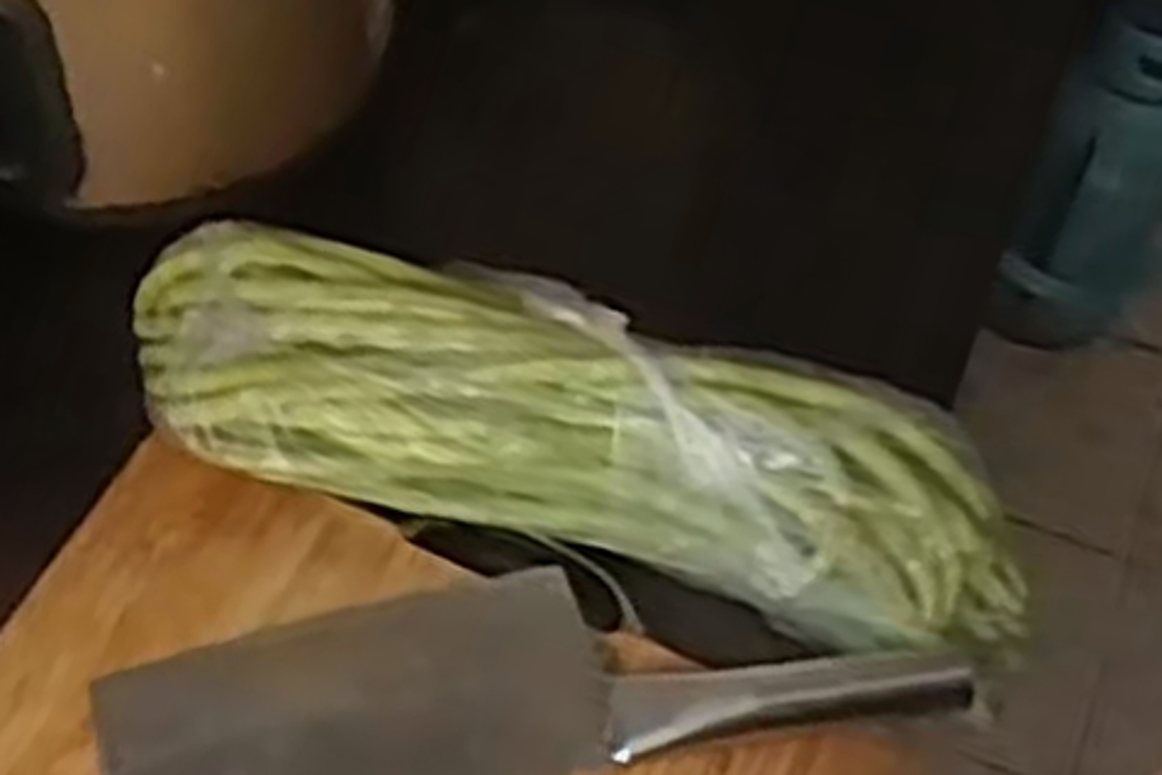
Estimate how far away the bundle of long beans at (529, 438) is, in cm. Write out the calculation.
Opposite edges: (131, 307), (1026, 580)
Real size ≈ 36.2 cm
Apparent size = √((1026 - 131)² + (580 - 307)²) = 936 px
Focal length ≈ 1660 px
Distance from the camera = focal length · real size / apparent size = 1660 · 36.2 / 936 = 64.2 cm
